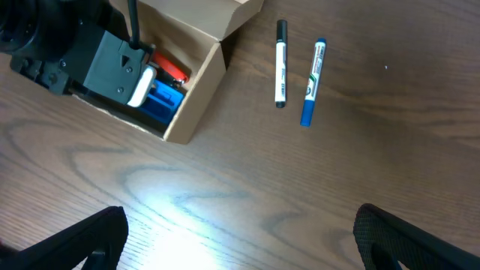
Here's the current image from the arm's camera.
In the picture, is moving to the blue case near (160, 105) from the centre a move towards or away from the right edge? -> Away from
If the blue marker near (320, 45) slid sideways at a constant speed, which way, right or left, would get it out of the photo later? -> Left
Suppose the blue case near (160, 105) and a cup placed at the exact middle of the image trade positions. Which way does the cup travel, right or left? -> Left
